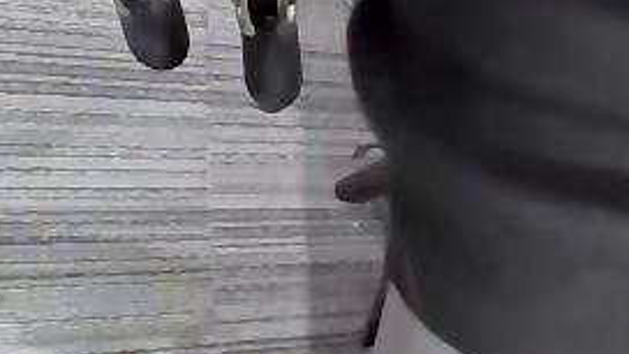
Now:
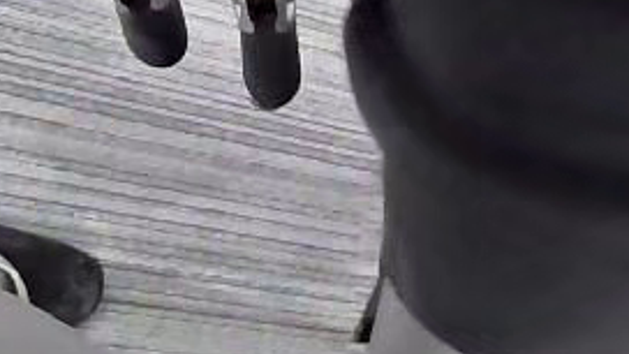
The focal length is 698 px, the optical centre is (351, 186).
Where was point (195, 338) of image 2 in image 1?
[45, 303]
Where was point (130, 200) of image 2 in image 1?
out of view
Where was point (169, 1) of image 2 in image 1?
on the gripper
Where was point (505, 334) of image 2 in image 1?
on the gripper
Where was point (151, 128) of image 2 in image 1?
out of view
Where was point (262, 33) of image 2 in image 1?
on the gripper
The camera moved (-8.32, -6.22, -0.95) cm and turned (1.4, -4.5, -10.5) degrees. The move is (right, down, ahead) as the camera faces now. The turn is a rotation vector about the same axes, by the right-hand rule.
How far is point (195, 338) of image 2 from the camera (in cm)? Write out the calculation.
In image 1: (45, 303)
Lens distortion: small
With the camera's turn undone = (45, 303) rotated by (-1.4, 4.5, 10.5) degrees = (90, 265)
Disparity in x = 90 - 195 = -105 px
Pixels from centre = 90 - 351 = -261 px
Depth = (focal length * move right - pixels from centre * move ahead) / disparity = (698 * (-8.32) - (-261) * (-0.95)) / (-105) = (-5807.36 - 247.95) / (-105) = -6055.31 / (-105) = 57.7 cm
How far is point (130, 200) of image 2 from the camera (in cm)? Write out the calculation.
In image 1: out of view, so can't triangulate
Estimated depth: about 56.5 cm
